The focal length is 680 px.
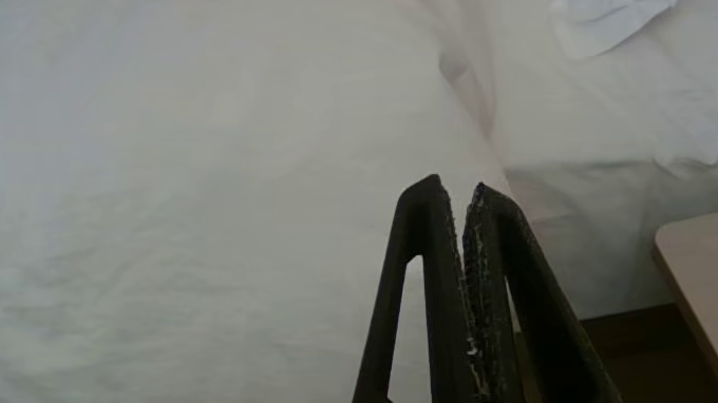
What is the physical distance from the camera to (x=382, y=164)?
17.86 inches

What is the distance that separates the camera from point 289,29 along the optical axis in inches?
19.62

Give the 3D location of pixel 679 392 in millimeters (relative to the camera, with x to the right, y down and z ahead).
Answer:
(460, 275, 938)

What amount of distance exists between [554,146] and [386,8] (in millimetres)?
170

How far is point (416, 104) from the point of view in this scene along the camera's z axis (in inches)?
18.22

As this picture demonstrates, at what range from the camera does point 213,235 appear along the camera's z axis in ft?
1.457

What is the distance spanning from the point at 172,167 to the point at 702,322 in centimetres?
38.4

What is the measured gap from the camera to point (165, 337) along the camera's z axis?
1.447ft

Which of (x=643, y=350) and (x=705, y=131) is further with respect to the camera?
(x=643, y=350)

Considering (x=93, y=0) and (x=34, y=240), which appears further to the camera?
(x=93, y=0)

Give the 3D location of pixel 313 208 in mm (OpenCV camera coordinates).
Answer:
(-29, 5, 448)

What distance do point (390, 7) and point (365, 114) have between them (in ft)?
0.316

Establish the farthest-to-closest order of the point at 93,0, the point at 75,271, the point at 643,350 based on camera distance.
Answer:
the point at 643,350 → the point at 93,0 → the point at 75,271

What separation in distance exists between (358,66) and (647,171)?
0.254 metres

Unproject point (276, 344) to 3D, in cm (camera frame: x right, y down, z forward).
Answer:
(-5.4, 9.3, 44.5)

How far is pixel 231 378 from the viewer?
0.446 meters

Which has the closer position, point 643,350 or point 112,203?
point 112,203

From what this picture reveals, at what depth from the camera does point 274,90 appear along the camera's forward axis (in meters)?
0.468

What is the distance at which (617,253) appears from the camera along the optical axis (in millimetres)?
602

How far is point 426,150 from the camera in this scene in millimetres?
459

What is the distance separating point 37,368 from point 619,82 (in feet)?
1.565

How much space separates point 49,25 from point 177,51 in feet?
0.401

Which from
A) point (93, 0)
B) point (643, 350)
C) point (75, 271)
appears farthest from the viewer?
point (643, 350)
